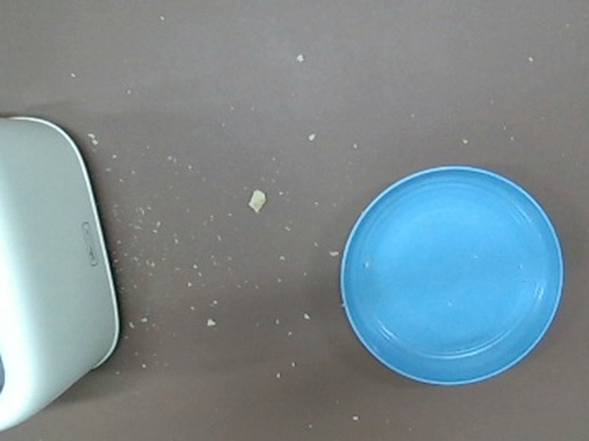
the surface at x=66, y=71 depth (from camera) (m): 0.58
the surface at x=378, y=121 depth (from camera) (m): 0.56
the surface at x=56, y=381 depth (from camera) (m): 0.48
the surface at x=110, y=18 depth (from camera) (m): 0.57
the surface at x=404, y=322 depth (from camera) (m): 0.58
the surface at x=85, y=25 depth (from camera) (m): 0.57
